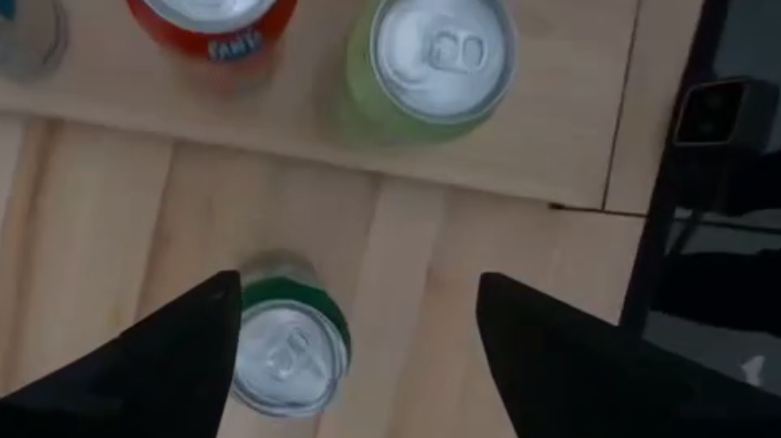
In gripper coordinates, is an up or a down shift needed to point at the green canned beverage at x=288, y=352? down
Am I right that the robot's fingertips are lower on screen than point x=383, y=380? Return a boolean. false
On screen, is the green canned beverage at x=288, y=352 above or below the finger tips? below
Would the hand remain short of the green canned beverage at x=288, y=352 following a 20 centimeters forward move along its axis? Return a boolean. false
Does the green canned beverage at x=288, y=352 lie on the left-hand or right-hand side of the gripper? left
